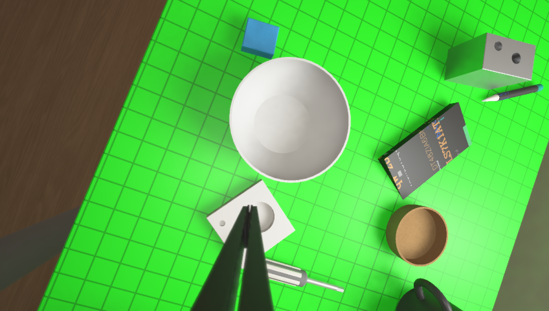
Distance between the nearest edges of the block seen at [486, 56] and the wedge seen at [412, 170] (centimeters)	3.1
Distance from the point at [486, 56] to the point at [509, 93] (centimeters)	11.0
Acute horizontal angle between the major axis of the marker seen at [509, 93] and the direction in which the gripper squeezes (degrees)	13
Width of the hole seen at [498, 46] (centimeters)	1.2
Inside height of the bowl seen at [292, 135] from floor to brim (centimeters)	4.7
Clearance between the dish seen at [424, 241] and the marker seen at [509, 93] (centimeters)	17.5
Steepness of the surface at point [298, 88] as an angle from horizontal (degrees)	43
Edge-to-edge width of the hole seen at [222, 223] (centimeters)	0.7
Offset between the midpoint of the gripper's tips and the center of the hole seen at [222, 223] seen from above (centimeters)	5.4
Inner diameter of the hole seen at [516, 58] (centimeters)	1.4
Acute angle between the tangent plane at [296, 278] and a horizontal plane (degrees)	8
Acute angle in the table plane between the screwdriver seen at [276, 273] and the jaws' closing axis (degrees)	20
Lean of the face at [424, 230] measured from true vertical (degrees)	90
